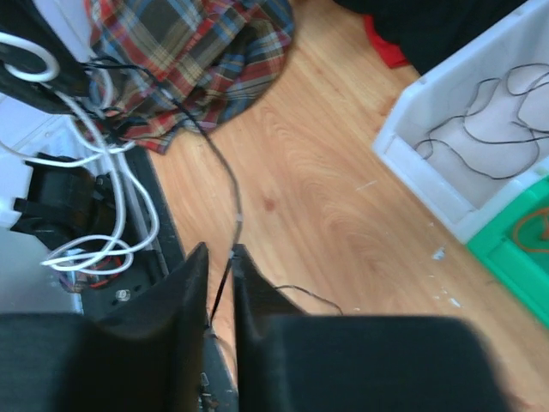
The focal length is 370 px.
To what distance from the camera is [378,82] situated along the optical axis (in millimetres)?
428

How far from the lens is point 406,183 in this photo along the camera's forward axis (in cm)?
34.5

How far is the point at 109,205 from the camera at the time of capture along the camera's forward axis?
0.448 metres

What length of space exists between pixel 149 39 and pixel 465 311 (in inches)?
17.31

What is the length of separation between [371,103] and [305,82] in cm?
8.8

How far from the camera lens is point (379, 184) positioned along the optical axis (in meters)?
0.383

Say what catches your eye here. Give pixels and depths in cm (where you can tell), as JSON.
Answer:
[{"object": "cloth", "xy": [195, 51], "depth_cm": 43.2}, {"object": "counter", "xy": [323, 197], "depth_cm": 39.7}, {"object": "slippery-looking black strand", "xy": [237, 202]}]

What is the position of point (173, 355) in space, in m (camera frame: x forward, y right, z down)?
(0.064, -0.018, 0.027)

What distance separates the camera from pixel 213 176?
0.456 metres

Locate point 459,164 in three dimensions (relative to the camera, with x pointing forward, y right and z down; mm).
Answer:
(362, 171, -39)

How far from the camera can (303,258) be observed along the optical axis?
37.9 centimetres

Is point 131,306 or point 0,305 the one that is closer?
point 131,306

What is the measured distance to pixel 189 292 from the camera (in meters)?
0.091

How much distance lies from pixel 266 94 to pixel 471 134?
237 millimetres

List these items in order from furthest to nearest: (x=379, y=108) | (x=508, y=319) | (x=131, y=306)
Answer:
(x=379, y=108) > (x=508, y=319) > (x=131, y=306)

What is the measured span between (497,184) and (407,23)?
19.7cm

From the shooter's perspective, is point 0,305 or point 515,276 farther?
point 0,305

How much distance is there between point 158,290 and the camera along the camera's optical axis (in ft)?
0.300
